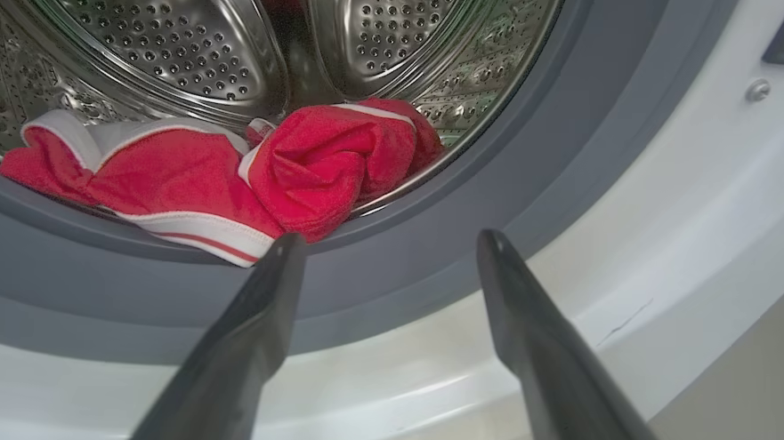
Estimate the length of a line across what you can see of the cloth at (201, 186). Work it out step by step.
Real size: about 18.9 cm
Edges: (43, 192), (404, 179)
Size in pixels = sqrt((404 - 43)^2 + (192 - 179)^2) = 361 px
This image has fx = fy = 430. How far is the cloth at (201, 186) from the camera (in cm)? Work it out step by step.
Distance from the camera = focal length * real size / size in pixels = 430 * 18.9 / 361 = 22.5 cm
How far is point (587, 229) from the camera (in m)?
0.204
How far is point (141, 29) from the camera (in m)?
0.432
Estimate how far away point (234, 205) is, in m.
0.234
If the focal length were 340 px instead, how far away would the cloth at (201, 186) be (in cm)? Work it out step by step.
Distance from the camera = focal length * real size / size in pixels = 340 * 18.9 / 361 = 17.8 cm
